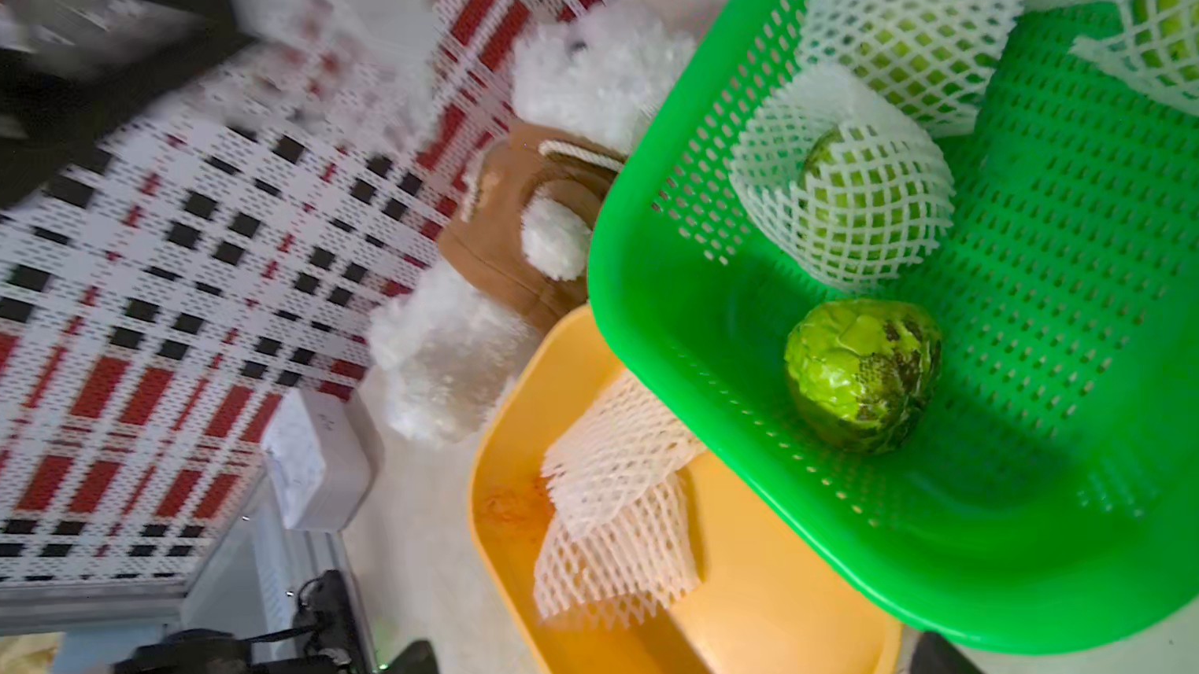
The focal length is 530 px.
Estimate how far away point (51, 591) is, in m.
0.569
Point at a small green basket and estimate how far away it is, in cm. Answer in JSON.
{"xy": [1165, 287], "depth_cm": 22.3}
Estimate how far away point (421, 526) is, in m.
0.451
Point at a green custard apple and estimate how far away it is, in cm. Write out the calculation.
Position in the image: (866, 346)
Edges: (786, 370), (933, 382)
Size in the image = √((933 − 786)² + (382 − 370)²) = 147 px
Actual size ≈ 6.1 cm
Depth = focal length × actual size ÷ size in the image = 530 × 6.1 ÷ 147 = 22.0 cm
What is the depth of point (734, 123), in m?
0.290
